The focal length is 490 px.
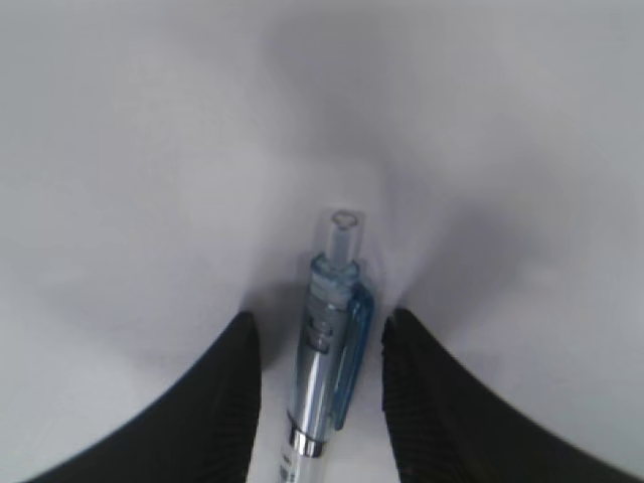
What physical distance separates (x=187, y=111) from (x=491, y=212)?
0.07m

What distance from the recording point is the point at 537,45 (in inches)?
3.56

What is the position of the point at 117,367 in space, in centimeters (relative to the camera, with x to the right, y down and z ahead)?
(-5.2, 3.7, 12.5)

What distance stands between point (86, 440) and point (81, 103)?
0.310ft

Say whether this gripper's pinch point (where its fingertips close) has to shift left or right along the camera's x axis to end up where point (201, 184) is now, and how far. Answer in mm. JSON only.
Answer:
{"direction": "left", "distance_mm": 24}

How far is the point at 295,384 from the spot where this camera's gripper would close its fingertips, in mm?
16

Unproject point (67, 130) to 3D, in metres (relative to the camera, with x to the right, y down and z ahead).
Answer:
(-0.051, -0.018, 0.099)

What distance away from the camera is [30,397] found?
5.15 inches

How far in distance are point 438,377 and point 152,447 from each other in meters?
0.05

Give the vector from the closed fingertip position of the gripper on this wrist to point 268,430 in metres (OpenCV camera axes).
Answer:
(-0.014, 0.030, 0.012)

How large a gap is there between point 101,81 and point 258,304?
0.188 feet

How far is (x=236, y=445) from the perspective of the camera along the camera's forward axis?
92mm

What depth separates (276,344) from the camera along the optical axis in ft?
0.40

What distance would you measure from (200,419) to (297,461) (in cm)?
6.1

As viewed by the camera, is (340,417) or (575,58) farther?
(340,417)

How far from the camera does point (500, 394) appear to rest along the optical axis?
0.13m

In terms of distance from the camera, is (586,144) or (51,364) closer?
(586,144)

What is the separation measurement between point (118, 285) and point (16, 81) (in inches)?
1.86

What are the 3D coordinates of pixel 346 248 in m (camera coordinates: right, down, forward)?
(0.005, 0.006, 0.107)

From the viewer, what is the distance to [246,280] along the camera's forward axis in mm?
113

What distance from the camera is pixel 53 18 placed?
0.295 feet

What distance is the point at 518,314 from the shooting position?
116 millimetres

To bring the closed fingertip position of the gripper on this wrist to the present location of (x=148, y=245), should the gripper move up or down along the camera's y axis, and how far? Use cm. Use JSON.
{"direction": "up", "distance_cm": 2.0}

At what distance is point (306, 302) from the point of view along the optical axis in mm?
111
